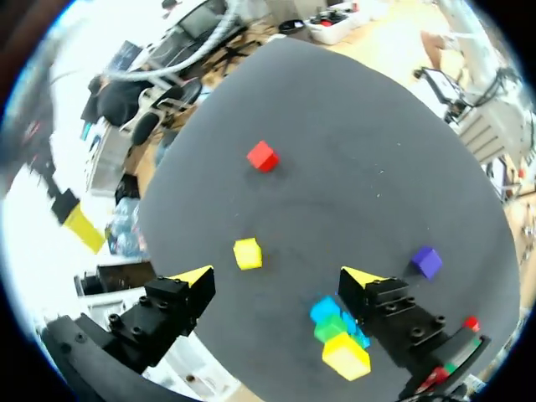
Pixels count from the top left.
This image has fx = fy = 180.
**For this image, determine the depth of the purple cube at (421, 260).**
0.159 m

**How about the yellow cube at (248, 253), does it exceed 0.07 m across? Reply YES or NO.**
NO

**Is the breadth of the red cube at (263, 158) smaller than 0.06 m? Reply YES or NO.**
YES

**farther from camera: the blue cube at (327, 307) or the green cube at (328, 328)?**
the blue cube

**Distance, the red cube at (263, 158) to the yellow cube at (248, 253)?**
0.138 m

